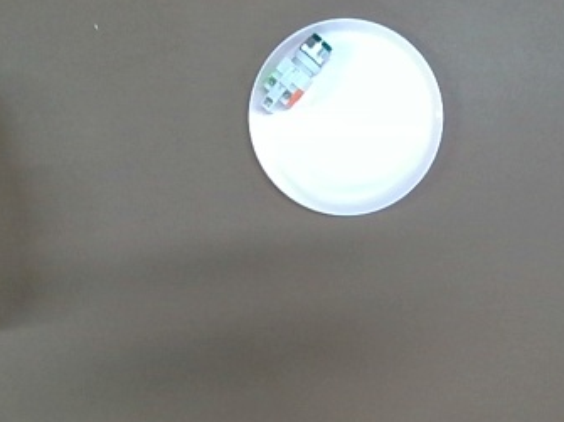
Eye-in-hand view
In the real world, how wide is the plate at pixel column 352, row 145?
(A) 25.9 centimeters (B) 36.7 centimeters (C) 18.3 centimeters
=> C
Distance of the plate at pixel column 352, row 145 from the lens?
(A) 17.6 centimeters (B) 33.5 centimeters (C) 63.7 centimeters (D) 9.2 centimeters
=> C
